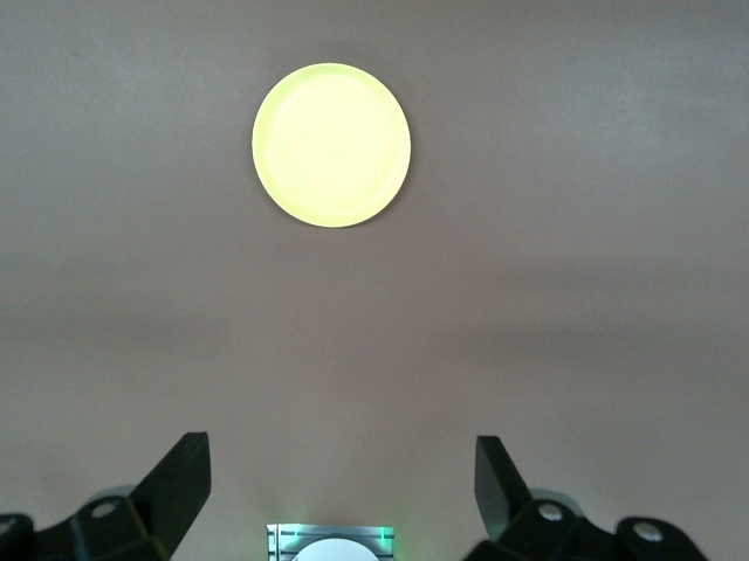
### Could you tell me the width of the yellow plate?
0.186 m

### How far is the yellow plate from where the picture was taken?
0.542 m

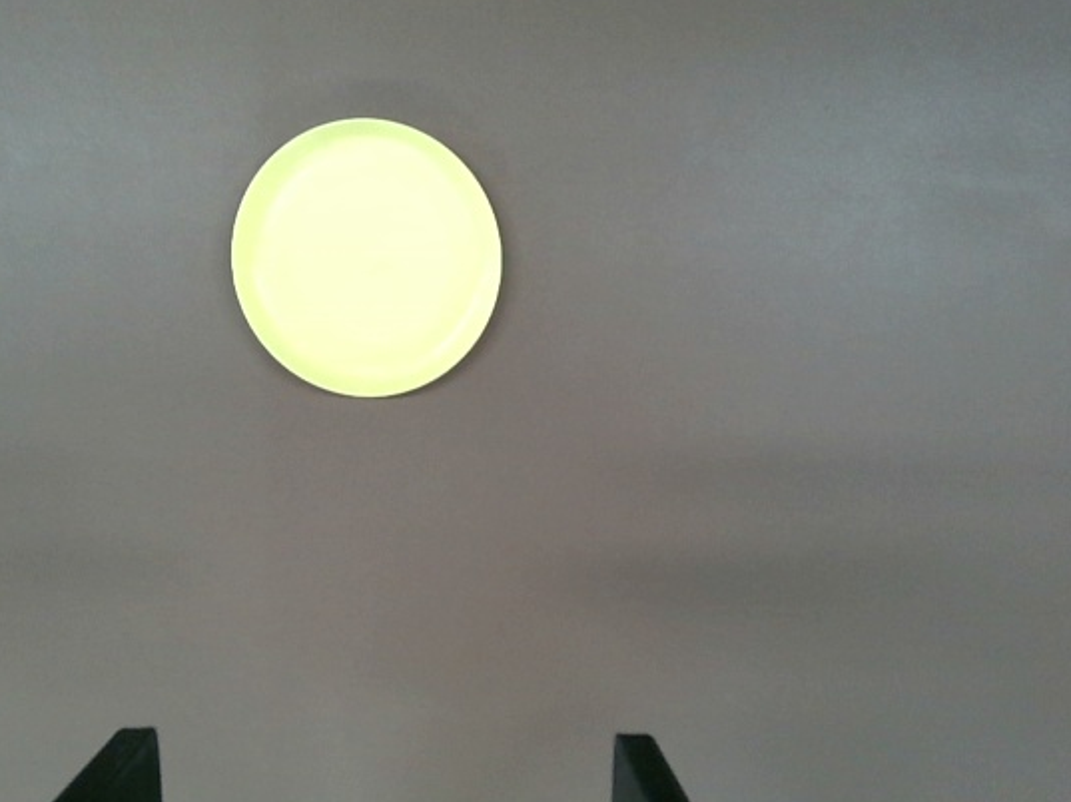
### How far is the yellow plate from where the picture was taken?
0.543 m

